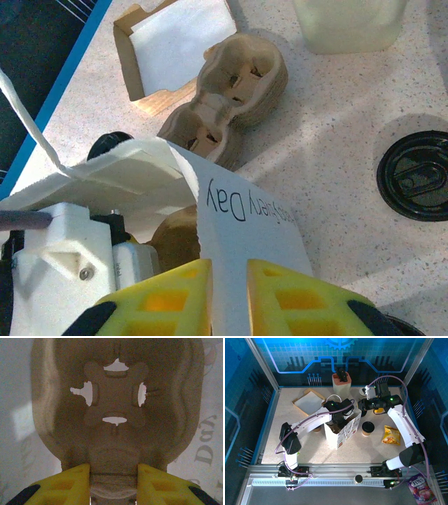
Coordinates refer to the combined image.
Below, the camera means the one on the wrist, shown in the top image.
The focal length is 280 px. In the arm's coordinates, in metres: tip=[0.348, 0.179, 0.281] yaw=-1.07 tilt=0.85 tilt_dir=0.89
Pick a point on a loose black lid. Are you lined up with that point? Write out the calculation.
Loose black lid: pixel (418, 175)
Spot straight below the gripper: (318, 260)
Gap right in the picture ~ 0.112 m
Gap up in the picture ~ 0.084 m
Picture right, in the arm's axes = (cos(yaw), sin(yaw)) = (cos(-1.07), sin(-1.07)) = (0.480, -0.877)
Picture up, in the arm's axes = (-sin(yaw), cos(yaw)) = (0.877, 0.480)
Move = gap right * picture right + gap up * picture up = 0.112 * (0.480, -0.877) + 0.084 * (0.877, 0.480) = (0.127, -0.058) m
New position = tip + move = (0.348, 0.179) + (0.127, -0.058) = (0.475, 0.121) m
Length of the move = sqrt(0.127**2 + (-0.058)**2) = 0.140 m
Lined up (within 0.02 m)? 0.140 >= 0.02, so no
